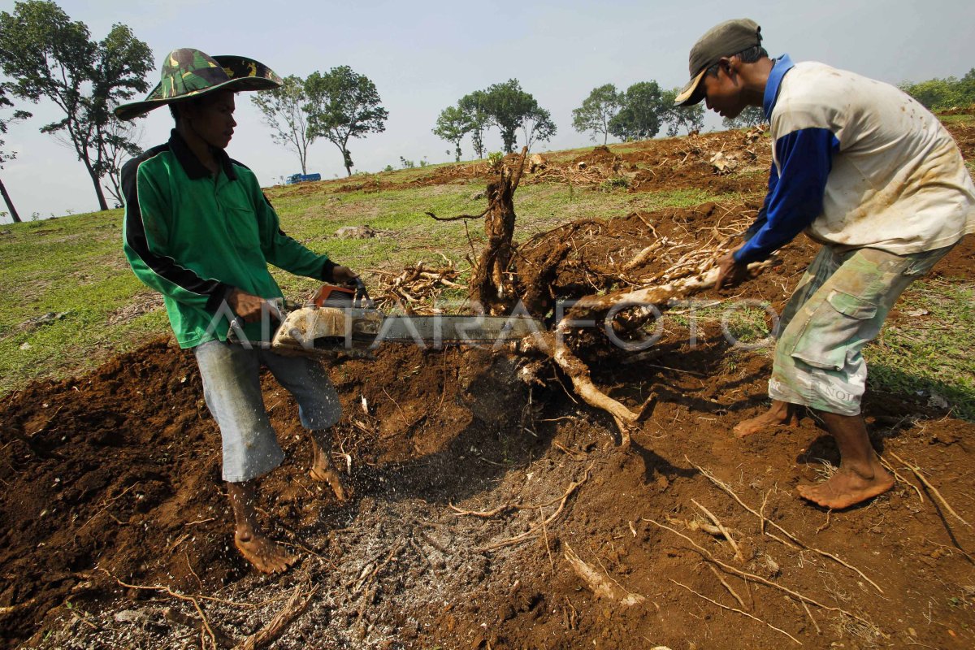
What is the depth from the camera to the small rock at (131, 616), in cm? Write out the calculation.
Edges: (113, 615), (145, 616)
Real span across the view ≈ 12.5 cm
Apparent span = √((145 - 113)² + (616 - 615)²) = 32 px
Focal length ≈ 470 px
Depth = focal length · real span / apparent span = 470 · 12.5 / 32 = 183.6 cm
